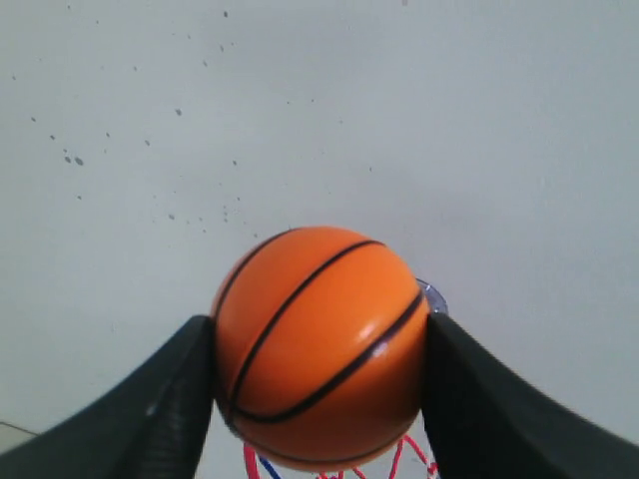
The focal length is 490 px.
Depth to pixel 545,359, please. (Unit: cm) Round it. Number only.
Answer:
25
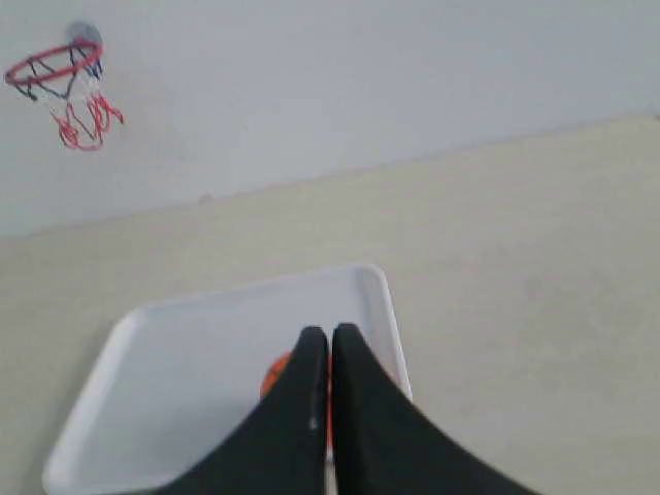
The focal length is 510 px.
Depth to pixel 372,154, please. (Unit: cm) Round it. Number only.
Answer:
66
